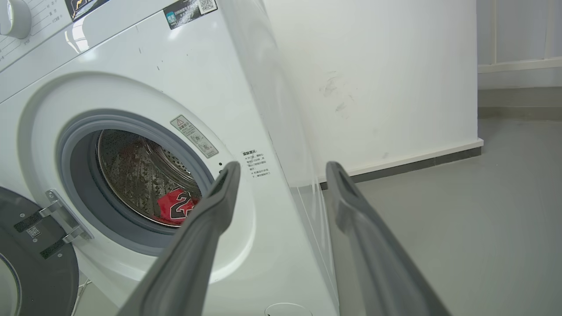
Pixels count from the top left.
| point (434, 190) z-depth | 81.7 cm. |
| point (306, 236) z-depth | 39.3 cm. |
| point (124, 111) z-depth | 33.9 cm. |
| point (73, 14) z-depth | 27.0 cm. |
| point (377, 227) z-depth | 7.4 cm. |
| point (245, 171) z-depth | 34.1 cm. |
